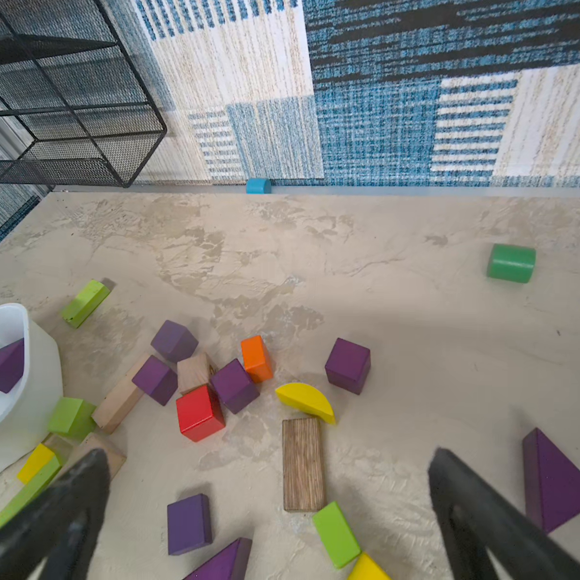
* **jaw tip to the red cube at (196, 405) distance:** 205 millimeters.
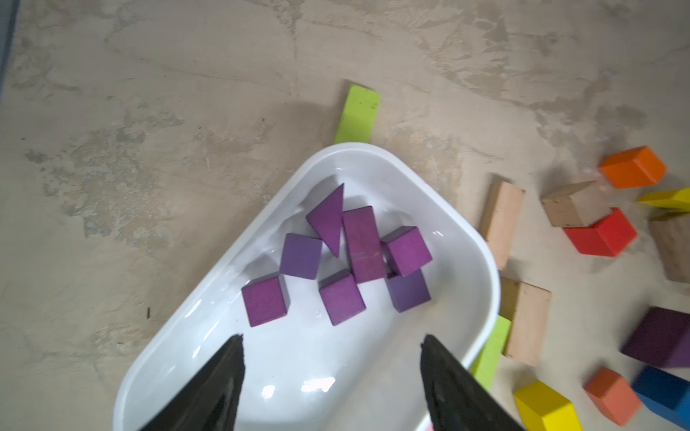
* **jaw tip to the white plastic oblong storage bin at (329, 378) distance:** 148 millimeters.
